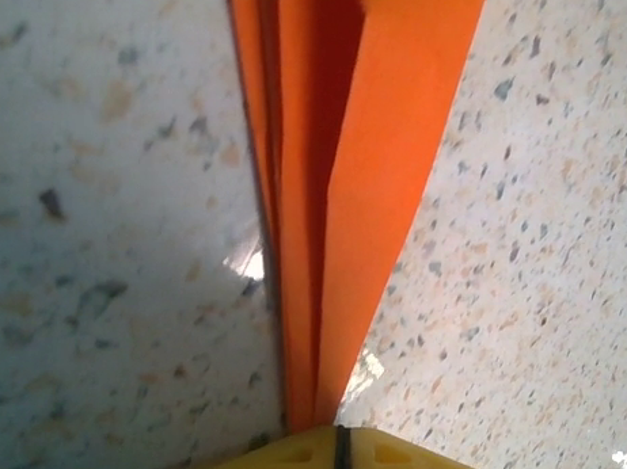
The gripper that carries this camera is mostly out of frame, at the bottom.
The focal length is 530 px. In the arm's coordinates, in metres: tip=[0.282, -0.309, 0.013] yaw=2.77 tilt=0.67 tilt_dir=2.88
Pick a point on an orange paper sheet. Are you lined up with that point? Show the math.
Orange paper sheet: pixel (354, 25)
Going straight down, the gripper lands at: (333, 446)
Error right in the picture ≈ 0.000 m
Error up in the picture ≈ 0.070 m
Picture right, in the arm's axes = (cos(yaw), sin(yaw)) = (cos(2.77), sin(2.77)) = (-0.932, 0.363)
Picture up, in the arm's axes = (-sin(yaw), cos(yaw)) = (-0.363, -0.932)
Move = error right × picture right + error up × picture up = 0.000 × (-0.932, 0.363) + 0.070 × (-0.363, -0.932) = (-0.025, -0.065) m
Target = tip + move = (0.282, -0.309) + (-0.025, -0.065) = (0.257, -0.374) m
Length of the move = √((-0.025)² + (-0.065)²) = 0.070 m
Lined up (within 0.02 m)? 0.070 ≥ 0.02, so no
